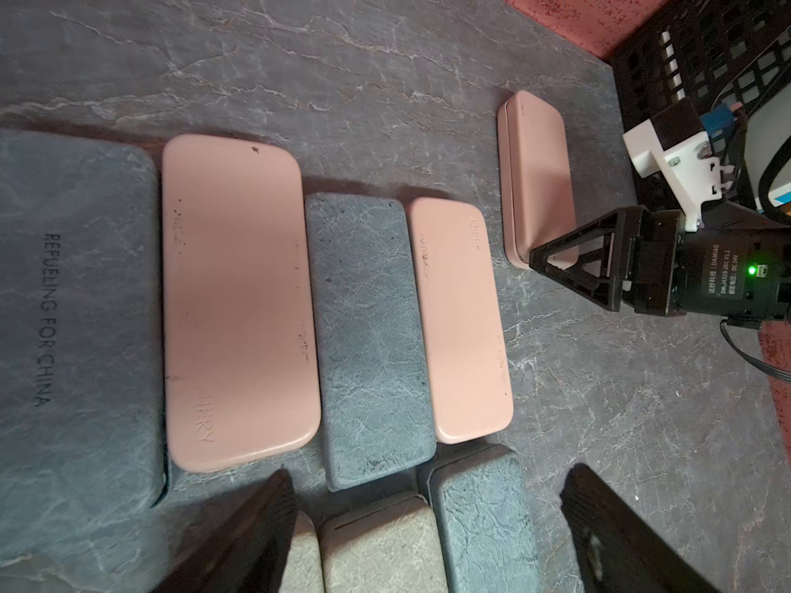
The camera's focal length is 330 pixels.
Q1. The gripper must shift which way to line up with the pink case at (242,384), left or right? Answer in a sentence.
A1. The lateral correction needed for the pink case at (242,384) is to the left.

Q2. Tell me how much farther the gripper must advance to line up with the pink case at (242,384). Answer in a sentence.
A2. Measured along the approach axis, the fingertips are short of the pink case at (242,384) by 67 millimeters.

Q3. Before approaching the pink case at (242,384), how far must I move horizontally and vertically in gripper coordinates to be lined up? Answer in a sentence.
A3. Aligning the claw with the pink case at (242,384) in the gripper's frame takes 94 millimeters left and 25 millimeters down.

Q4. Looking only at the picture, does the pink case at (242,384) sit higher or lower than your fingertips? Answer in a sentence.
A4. The pink case at (242,384) is higher in the picture.

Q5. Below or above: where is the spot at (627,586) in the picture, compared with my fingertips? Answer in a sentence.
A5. In the picture, the spot at (627,586) is below the fingertips.

